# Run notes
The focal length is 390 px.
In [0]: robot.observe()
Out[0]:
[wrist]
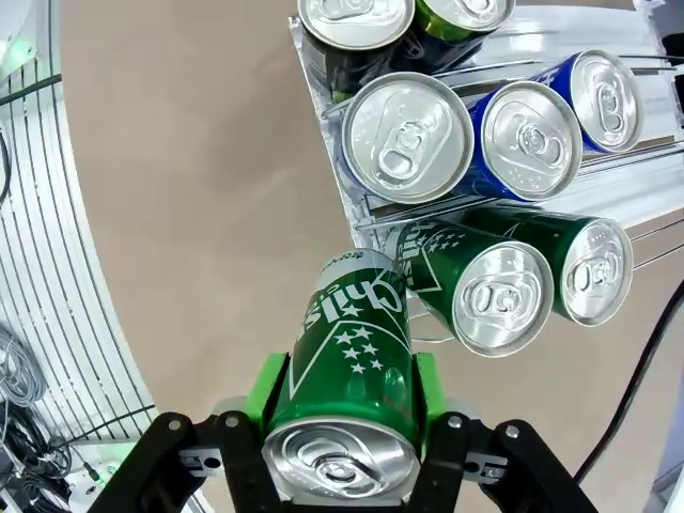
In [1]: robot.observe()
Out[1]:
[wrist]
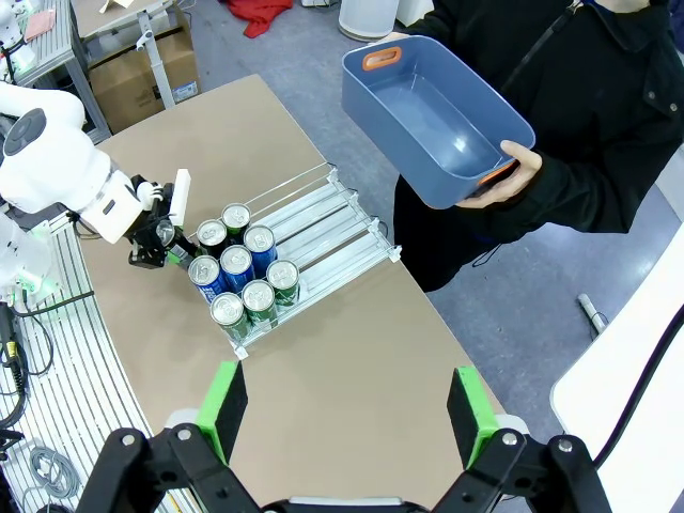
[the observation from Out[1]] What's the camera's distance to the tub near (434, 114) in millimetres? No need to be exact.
622 mm
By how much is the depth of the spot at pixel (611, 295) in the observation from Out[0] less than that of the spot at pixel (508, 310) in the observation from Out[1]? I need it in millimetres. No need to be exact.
1633 mm
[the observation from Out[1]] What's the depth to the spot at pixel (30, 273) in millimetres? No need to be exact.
749 mm
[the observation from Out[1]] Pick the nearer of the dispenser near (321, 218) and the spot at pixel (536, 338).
the dispenser near (321, 218)
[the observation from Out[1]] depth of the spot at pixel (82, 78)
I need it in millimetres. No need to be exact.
1359 mm
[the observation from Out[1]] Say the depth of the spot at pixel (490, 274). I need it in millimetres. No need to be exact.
1839 mm
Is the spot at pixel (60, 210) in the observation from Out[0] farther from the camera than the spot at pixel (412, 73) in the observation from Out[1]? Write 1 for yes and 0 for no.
0
